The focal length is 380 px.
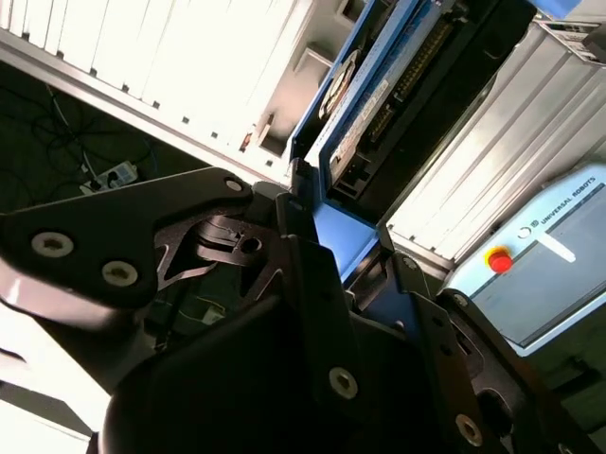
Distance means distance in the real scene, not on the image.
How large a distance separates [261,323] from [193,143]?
1.492 ft

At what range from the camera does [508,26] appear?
0.10 meters

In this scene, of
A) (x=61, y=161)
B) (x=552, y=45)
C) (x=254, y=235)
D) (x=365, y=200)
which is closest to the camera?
(x=254, y=235)

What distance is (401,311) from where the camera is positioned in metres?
0.10

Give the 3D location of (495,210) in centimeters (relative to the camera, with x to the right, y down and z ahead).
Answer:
(27.8, -2.1, 53.4)

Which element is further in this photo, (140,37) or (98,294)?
(140,37)

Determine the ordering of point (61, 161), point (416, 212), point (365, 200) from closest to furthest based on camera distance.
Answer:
point (365, 200), point (416, 212), point (61, 161)

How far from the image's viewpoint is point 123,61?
0.44 m

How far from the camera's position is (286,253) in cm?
9.3

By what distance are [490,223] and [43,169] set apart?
5.040 feet

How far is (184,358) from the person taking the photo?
0.205 feet

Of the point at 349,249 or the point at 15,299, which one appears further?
the point at 349,249

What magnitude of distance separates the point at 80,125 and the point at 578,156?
1.45 metres

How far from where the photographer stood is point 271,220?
0.11 metres

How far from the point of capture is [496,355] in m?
0.10

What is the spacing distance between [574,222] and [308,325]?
568mm

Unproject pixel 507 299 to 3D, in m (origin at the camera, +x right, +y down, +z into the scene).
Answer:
(0.317, 0.114, 0.570)

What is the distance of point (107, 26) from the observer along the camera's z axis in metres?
0.42

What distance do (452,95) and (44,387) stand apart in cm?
12.5

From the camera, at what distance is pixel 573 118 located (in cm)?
46.6

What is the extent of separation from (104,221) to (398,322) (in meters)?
0.08

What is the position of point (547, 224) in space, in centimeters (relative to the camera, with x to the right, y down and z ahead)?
(33.4, -0.1, 50.3)

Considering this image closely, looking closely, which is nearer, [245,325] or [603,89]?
[245,325]
